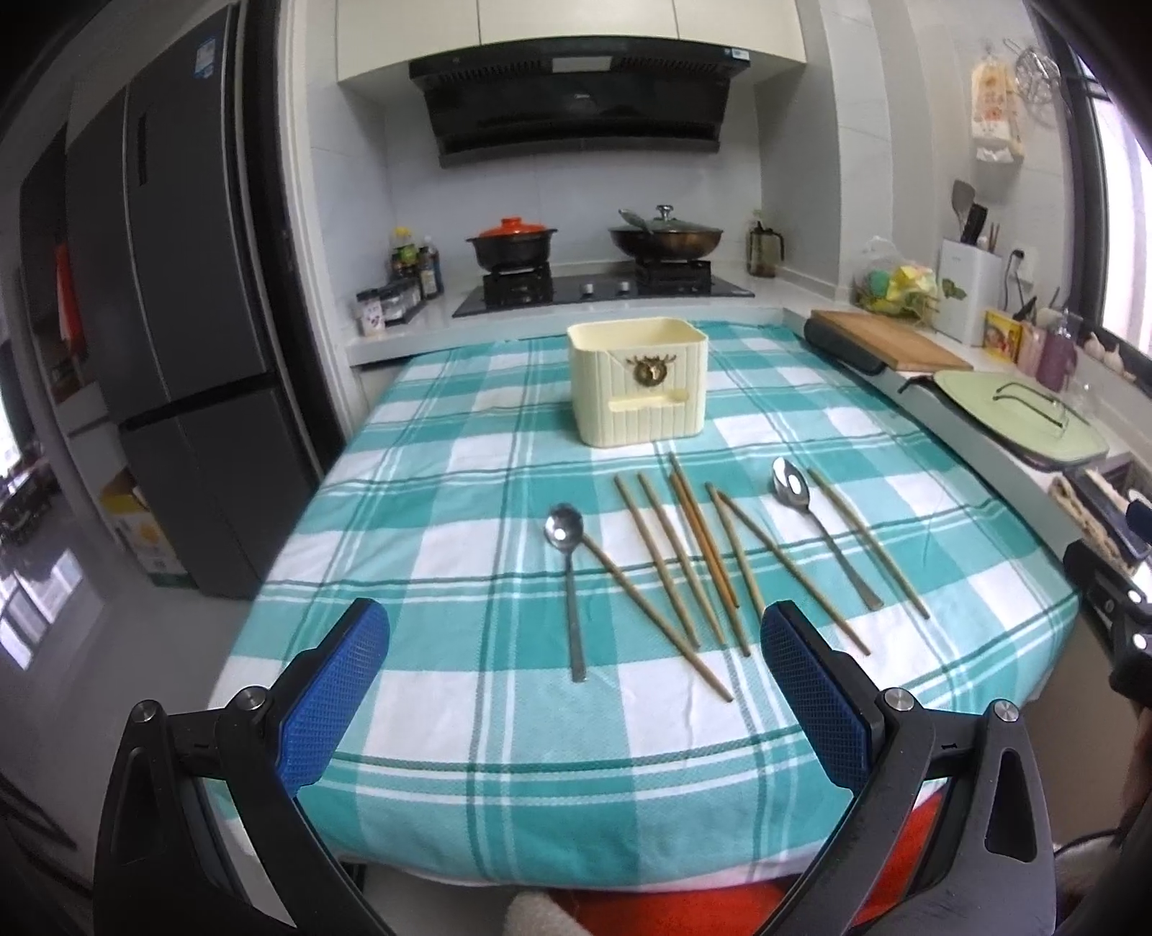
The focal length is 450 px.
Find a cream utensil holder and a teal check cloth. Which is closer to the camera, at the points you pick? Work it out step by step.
Cream utensil holder: at (641, 371), depth: about 48.3 cm
Teal check cloth: at (477, 765), depth: about 22.6 cm
Compare the depths: 22.6 < 48.3
Closer: teal check cloth
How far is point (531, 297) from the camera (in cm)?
105.9
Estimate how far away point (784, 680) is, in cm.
9.3
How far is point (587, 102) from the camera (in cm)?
92.6
